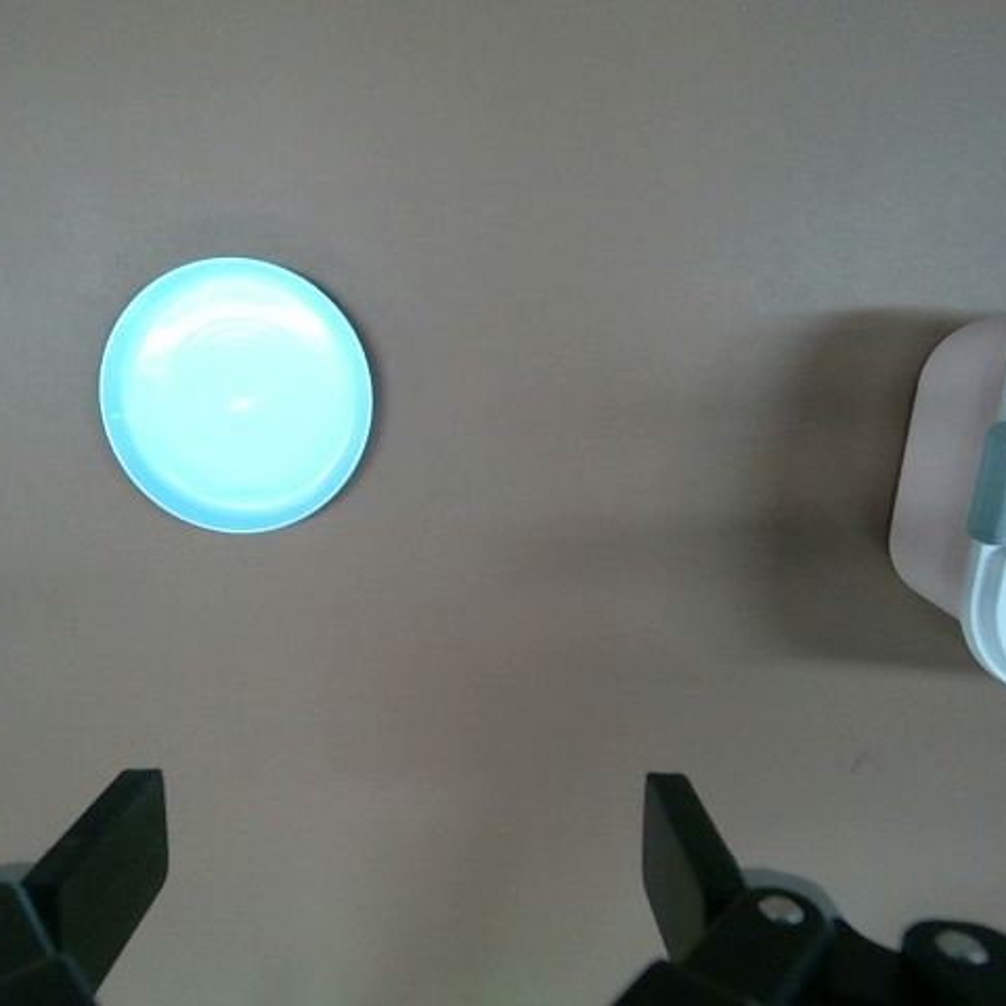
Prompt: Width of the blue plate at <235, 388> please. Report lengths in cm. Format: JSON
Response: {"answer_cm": 18.5}

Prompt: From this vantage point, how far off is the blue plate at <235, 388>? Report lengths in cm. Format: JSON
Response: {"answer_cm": 56.3}

